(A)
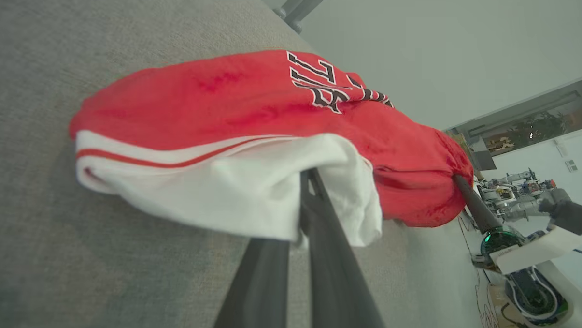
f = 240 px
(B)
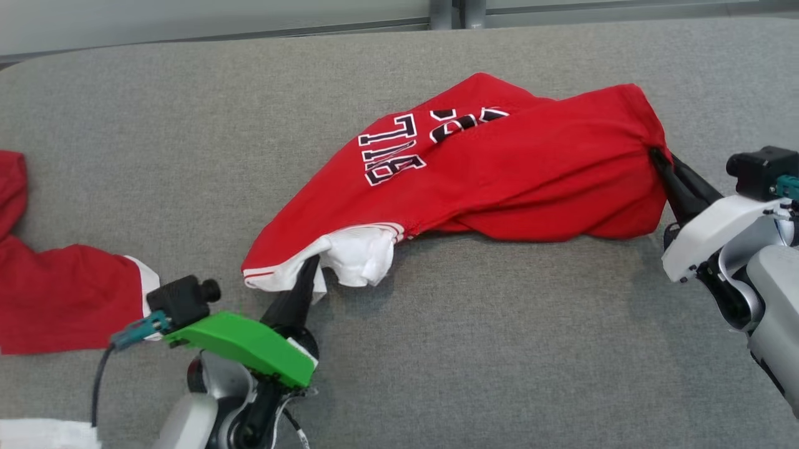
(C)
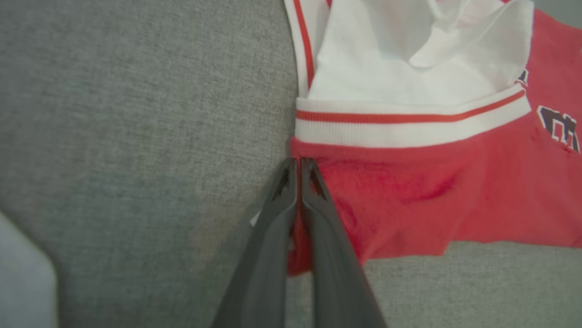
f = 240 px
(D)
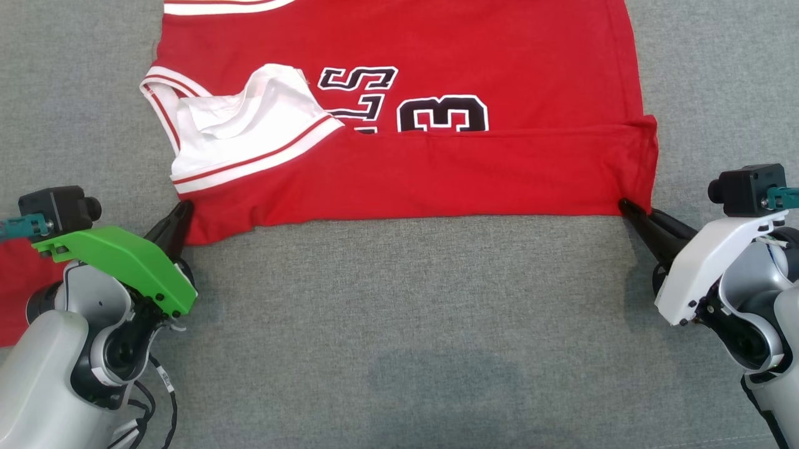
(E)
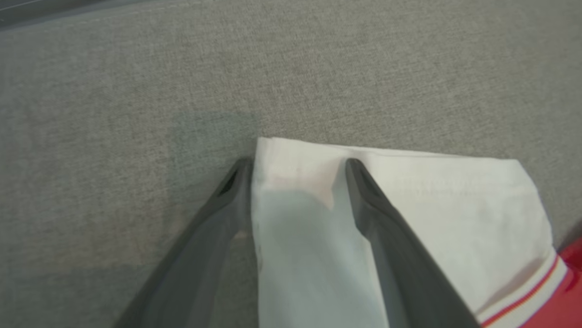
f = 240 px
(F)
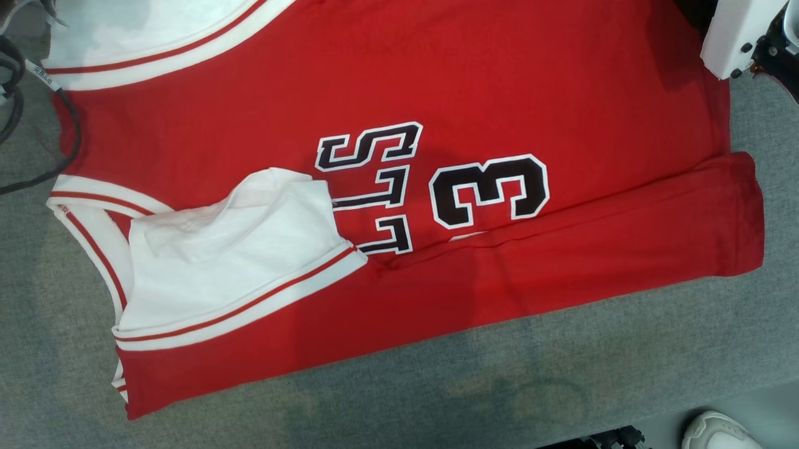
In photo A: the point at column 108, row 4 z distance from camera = 14.2 cm
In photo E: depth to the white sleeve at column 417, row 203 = 11.4 cm
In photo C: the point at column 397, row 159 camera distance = 10.5 cm
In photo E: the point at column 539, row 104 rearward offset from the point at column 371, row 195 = 5.2 cm
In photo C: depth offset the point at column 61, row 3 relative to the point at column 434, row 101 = -4.7 cm
